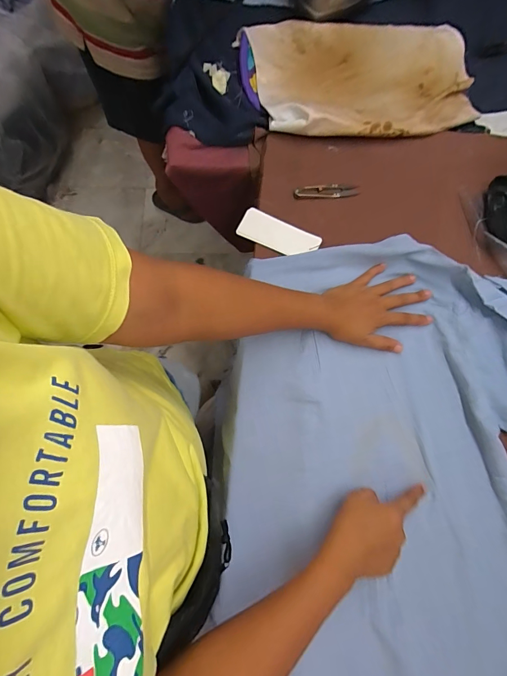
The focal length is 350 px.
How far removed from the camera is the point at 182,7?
0.719 meters

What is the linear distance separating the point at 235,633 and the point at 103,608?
0.185 m

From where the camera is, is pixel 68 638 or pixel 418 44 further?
pixel 418 44

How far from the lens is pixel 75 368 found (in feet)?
0.617

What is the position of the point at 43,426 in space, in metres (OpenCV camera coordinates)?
(-0.096, 0.040, 0.159)

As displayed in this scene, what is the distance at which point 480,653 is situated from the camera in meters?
0.401

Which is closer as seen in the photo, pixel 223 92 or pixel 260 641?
pixel 260 641

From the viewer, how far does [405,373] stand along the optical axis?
1.555 ft

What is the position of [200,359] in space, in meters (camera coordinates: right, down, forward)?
(-0.199, 0.079, 1.299)

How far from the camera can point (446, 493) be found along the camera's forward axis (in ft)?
1.451

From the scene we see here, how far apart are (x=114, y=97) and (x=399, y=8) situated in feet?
2.635

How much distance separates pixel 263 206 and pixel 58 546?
496 millimetres

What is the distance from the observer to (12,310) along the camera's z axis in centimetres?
17.7

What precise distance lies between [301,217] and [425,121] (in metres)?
0.259

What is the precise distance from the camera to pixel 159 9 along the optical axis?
904 millimetres

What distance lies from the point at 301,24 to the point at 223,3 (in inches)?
8.49

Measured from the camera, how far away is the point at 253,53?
0.613 m

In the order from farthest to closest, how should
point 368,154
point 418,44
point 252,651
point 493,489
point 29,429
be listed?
point 418,44 > point 368,154 > point 493,489 > point 252,651 > point 29,429

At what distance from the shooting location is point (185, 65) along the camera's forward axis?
0.600 m

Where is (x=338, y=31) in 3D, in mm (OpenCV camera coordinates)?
(157, -565, 642)

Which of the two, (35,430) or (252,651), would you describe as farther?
(252,651)

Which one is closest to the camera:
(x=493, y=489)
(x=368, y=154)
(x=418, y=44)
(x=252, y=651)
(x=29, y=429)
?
(x=29, y=429)

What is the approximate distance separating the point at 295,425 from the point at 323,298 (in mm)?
168
